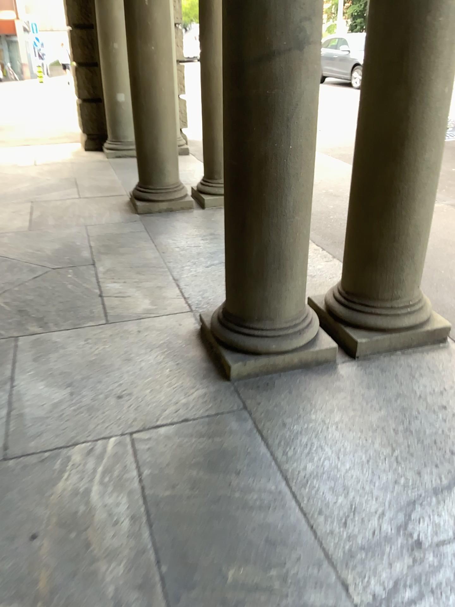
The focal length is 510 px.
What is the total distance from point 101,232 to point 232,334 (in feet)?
7.88

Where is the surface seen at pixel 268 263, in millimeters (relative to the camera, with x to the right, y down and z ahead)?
(187, -153, 2301)

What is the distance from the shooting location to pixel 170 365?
2572mm

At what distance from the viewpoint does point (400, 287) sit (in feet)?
8.54

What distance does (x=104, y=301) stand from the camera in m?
3.22

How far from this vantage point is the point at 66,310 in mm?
3115

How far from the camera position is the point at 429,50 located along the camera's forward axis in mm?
2127

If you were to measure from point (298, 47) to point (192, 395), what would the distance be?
5.01 ft

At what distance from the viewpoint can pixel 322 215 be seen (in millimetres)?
4648

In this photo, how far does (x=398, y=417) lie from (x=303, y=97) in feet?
4.62

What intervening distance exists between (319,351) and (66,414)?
4.08 ft

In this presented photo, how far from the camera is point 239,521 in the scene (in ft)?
5.59

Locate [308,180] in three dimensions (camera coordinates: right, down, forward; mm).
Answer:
(356, -510, 2217)

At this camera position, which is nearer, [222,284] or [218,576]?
[218,576]

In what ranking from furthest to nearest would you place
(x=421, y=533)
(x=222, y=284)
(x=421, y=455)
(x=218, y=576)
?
1. (x=222, y=284)
2. (x=421, y=455)
3. (x=421, y=533)
4. (x=218, y=576)

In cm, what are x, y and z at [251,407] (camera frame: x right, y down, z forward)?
(11, 49, 226)

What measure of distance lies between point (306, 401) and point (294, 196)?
92 cm

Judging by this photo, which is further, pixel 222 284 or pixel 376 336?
pixel 222 284

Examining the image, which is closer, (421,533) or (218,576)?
(218,576)

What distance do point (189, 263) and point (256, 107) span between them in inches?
74.1

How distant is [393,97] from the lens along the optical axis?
2227 millimetres

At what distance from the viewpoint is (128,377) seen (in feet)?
8.13

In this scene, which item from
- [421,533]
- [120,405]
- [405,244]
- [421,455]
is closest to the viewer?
[421,533]
